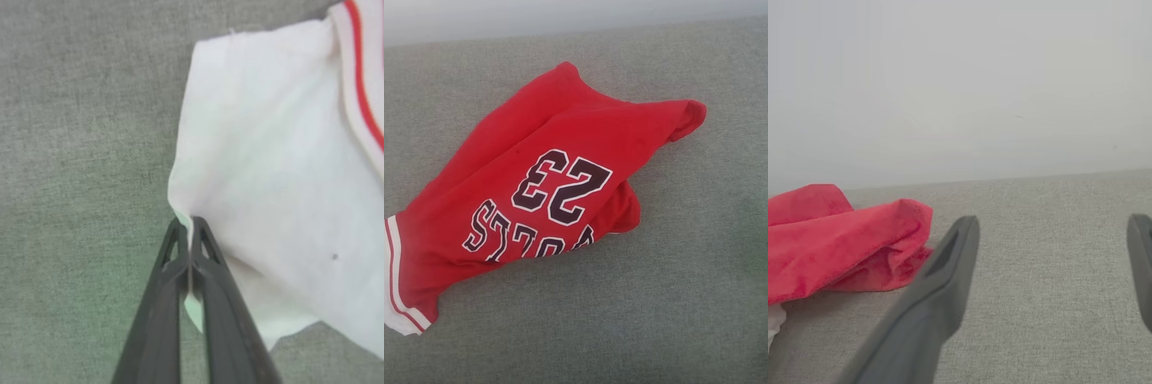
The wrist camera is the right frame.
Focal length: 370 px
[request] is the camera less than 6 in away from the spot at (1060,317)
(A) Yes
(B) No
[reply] B
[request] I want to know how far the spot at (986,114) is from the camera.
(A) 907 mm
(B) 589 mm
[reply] B
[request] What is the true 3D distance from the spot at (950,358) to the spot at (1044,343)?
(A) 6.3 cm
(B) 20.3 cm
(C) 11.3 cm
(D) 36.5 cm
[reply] A
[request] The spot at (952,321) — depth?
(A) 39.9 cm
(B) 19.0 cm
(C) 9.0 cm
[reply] C
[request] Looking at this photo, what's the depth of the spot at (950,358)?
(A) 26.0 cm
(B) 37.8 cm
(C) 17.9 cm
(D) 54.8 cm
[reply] A
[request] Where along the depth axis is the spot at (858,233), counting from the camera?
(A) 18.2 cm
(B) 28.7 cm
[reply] B
